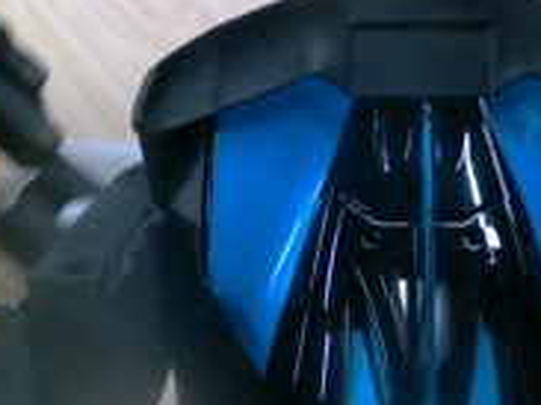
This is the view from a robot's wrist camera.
[INFO] the spot at 512,379 / the spot at 202,158 distance (cm): 4.4
[INFO] the spot at 178,25 / the spot at 217,362 distance (cm): 28.5
[INFO] the spot at 99,217 / the spot at 84,341 distance (cm): 1.7
[INFO] distance camera to the spot at 217,362 (cm): 7.8
[INFO] the spot at 63,116 camera distance (cm): 30.6
[INFO] excess range of the spot at 178,25 relative to the spot at 202,158 (cm): 26.1
[INFO] distance from camera to the spot at 512,379 (cm): 7.3
